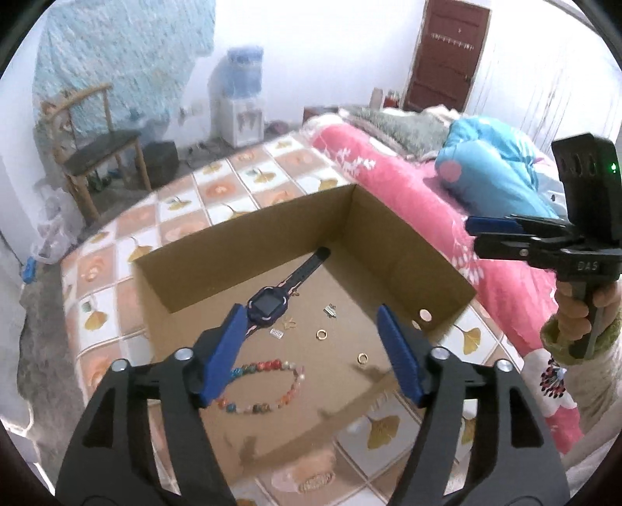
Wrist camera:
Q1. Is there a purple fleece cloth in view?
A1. nope

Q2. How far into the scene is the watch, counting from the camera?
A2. 28.7 centimeters

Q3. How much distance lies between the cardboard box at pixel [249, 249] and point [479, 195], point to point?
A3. 49.8 centimeters

